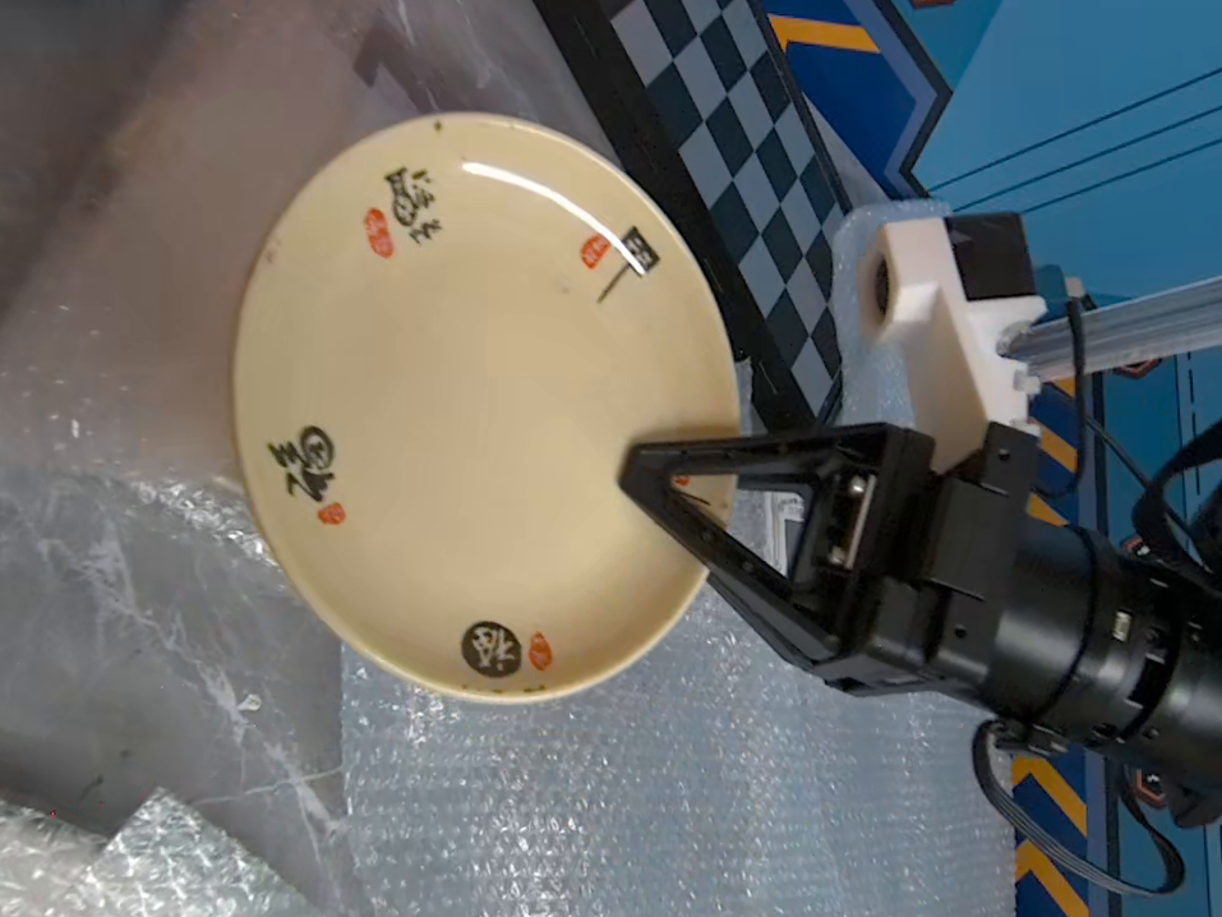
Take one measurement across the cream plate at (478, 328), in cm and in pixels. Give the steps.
True size: about 14.9 cm
Opposite edges: (418, 682), (545, 130)
Size in the image = sqrt((545 - 418)^2 + (682 - 130)^2) = 566 px
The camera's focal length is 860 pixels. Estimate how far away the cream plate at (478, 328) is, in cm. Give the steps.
Depth = focal length * true size / size in the image = 860 * 14.9 / 566 = 22.6 cm
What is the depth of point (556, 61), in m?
0.465
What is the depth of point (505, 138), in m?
0.235
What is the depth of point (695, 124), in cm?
48.7
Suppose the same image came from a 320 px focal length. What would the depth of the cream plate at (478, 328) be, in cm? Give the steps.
Depth = focal length * true size / size in the image = 320 * 14.9 / 566 = 8.4 cm
